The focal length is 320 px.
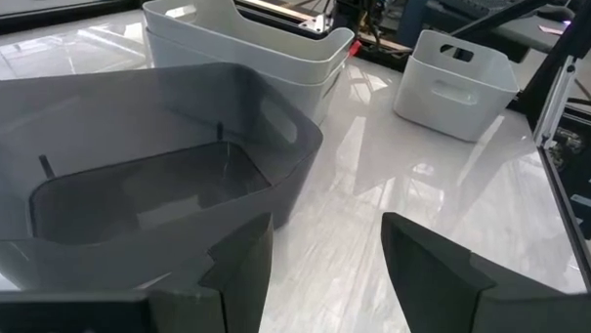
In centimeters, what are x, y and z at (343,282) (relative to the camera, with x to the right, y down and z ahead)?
(3.6, 8.6, 23.3)

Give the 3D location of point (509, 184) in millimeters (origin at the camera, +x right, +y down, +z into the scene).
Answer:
(253, 21, 368)

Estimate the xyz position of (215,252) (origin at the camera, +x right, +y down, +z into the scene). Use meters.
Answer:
(-0.019, 0.020, 0.073)

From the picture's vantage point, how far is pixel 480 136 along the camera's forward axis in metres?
0.41

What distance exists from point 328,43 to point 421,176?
0.626 ft

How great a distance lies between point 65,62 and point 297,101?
1.061ft

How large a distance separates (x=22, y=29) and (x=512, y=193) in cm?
68.6

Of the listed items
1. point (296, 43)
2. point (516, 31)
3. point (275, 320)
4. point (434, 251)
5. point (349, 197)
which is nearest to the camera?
point (434, 251)

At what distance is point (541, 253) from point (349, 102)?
288 millimetres

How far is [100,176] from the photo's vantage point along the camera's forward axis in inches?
10.63

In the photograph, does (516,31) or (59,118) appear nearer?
(59,118)

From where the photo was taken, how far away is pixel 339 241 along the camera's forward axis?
0.26 meters

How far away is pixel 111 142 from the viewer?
0.27 meters

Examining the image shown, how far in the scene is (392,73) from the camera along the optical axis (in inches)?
22.62

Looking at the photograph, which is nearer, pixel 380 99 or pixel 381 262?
pixel 381 262

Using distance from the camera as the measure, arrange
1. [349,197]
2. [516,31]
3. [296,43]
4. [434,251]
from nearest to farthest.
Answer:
[434,251]
[349,197]
[296,43]
[516,31]

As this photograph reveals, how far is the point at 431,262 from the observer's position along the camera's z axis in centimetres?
7.3

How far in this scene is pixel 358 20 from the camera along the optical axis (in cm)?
57.5

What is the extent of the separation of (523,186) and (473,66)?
268 mm

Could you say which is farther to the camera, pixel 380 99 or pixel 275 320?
pixel 380 99

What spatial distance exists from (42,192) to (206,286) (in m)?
0.26

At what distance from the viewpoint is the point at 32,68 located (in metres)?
0.38

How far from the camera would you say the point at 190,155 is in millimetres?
308
